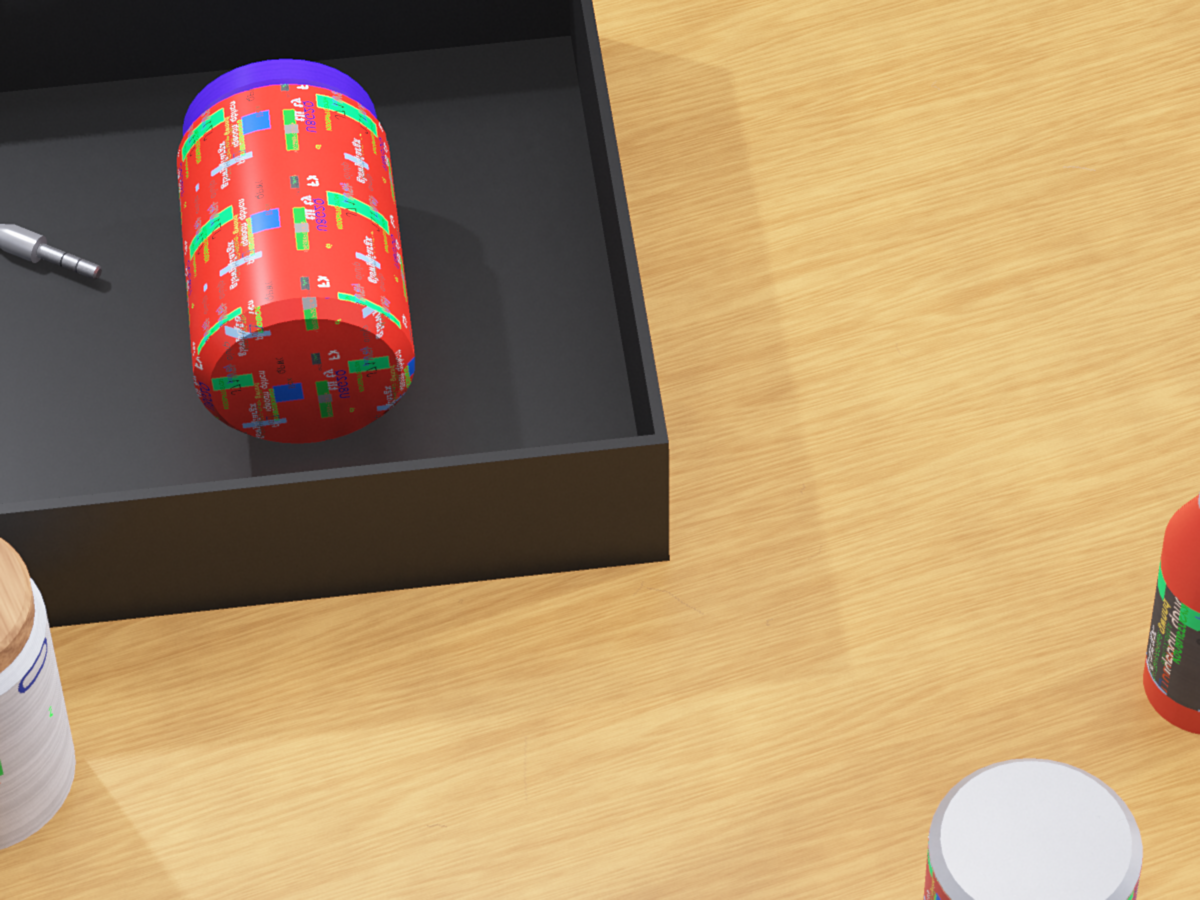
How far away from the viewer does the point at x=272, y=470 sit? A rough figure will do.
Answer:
5 ft
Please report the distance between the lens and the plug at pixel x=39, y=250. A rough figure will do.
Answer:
6 ft
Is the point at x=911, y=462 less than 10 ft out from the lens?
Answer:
yes
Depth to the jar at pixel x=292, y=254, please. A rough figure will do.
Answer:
5 ft
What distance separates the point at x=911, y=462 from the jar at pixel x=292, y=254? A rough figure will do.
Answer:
1 ft
